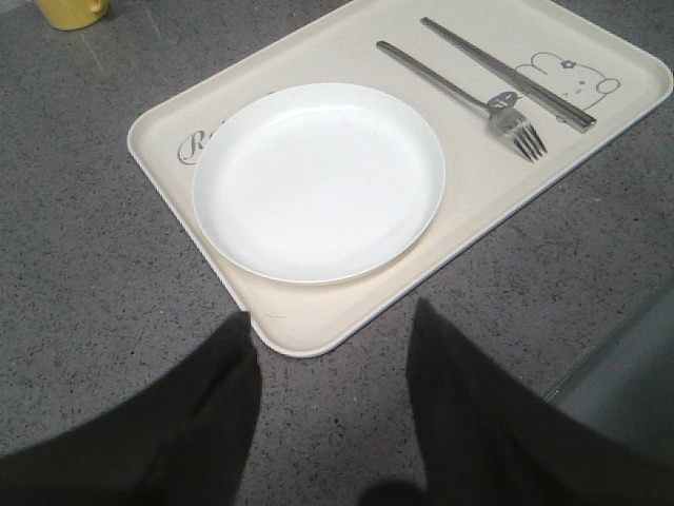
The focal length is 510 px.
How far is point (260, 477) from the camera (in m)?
0.28
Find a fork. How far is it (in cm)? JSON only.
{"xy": [509, 123], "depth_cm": 38.4}
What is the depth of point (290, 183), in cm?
39.0
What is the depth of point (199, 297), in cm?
34.9
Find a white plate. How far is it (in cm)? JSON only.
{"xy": [319, 181], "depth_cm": 38.8}
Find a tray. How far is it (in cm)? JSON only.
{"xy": [609, 78], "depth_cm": 41.9}
